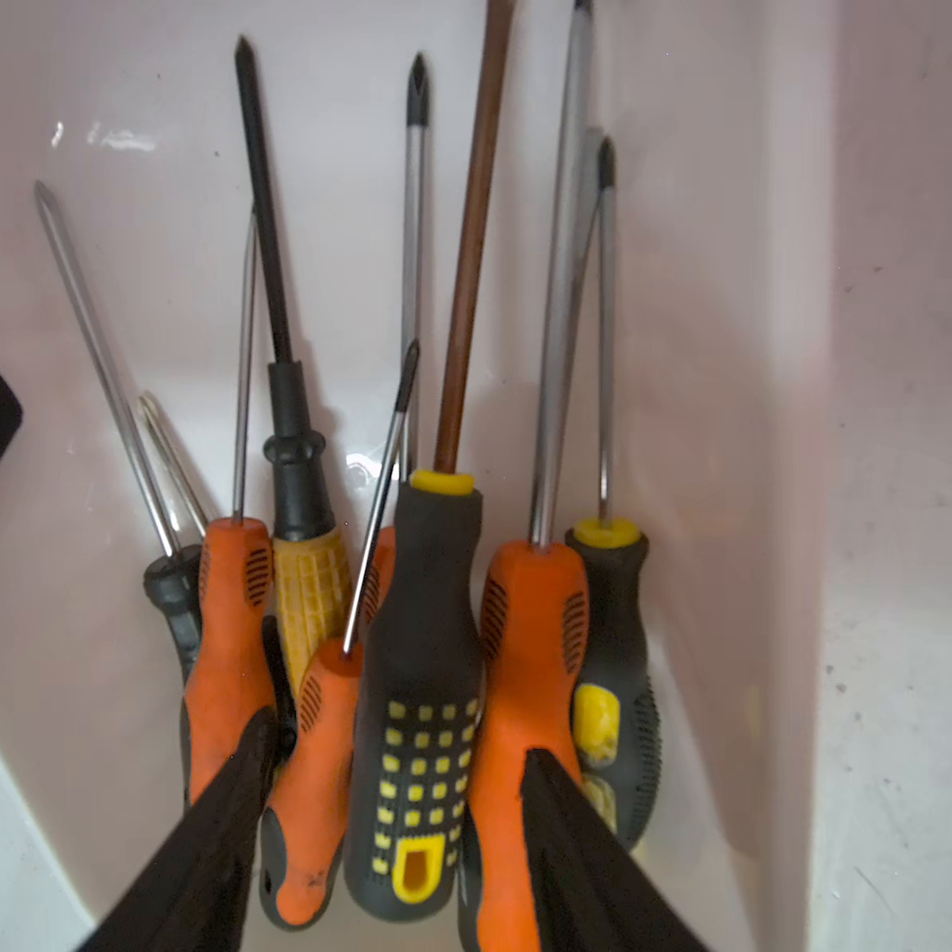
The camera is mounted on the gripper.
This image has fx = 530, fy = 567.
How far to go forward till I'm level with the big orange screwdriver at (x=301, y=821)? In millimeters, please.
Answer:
25
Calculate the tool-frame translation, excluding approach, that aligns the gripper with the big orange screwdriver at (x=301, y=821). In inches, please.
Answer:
left: 1.1, down: 2.0
